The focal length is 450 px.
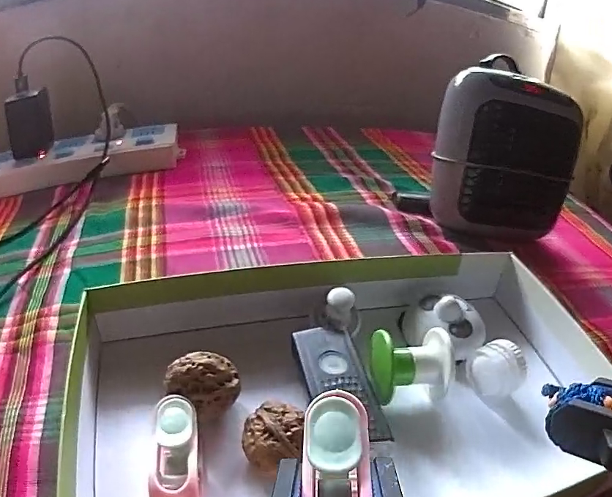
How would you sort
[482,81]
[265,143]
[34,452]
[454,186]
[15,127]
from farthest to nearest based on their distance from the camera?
[265,143] > [15,127] > [454,186] > [482,81] > [34,452]

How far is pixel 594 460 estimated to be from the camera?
110 mm

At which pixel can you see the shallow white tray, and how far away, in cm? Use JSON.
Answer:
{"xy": [547, 307], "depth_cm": 22.4}

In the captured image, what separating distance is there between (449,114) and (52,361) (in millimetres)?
297

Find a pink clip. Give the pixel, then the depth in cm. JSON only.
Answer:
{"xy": [335, 482], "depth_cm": 9.6}

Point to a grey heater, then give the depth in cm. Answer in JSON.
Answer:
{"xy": [507, 153], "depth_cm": 30.5}

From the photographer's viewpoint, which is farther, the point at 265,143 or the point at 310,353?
the point at 265,143

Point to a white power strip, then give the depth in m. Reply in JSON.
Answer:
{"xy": [79, 160], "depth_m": 0.385}

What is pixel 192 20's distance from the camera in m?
0.503

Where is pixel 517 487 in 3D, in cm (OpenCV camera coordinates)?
(9.1, 9.8, 15.7)

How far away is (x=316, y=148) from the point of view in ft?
1.607

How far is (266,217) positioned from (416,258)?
133 millimetres

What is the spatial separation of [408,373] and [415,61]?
1.792 ft

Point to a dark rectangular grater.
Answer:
(335, 380)

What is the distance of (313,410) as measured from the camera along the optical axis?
11.3 cm

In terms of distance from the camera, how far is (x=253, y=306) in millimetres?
228

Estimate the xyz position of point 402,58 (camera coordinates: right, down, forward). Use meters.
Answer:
(0.129, -0.277, 0.598)

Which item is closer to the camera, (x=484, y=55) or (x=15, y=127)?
(x=15, y=127)

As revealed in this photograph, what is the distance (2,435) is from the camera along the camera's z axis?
0.161 metres

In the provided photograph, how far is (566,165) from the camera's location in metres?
0.310

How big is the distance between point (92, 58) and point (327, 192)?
0.354m

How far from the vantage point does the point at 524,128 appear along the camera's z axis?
29.6 cm
